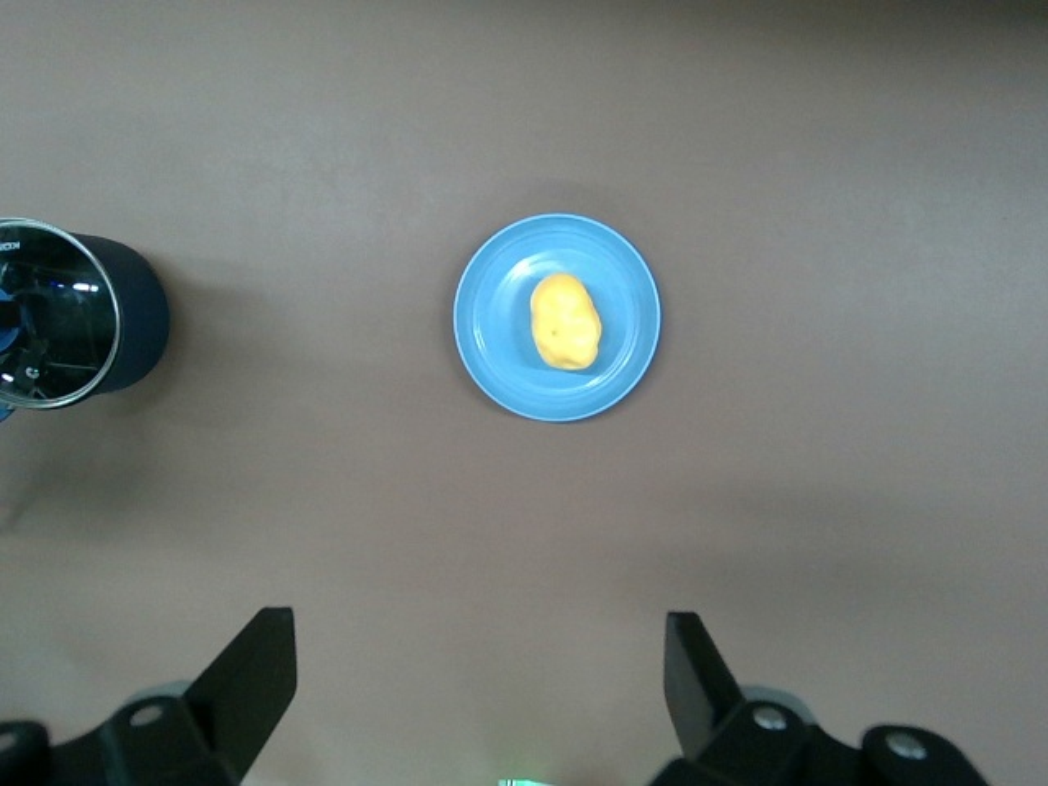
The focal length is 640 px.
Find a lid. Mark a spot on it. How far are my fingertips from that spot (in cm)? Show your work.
Where the fingertips would meet: pixel (486, 626), depth ≈ 16.4 cm
Lid: pixel (59, 320), depth ≈ 59.4 cm
Forward = object depth - fingertip depth = 59.4 - 16.4 = 43.0 cm
Right of the fingertips ≈ -43.3 cm
Down from the fingertips ≈ -13.1 cm
Straight-line distance = √(forward² + right² + down²) = √(43.0² + (-43.3)² + (-13.1)²) = 62.4 cm
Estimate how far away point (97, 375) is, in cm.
57.6
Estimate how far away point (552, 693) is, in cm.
67.8
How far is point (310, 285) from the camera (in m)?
0.635
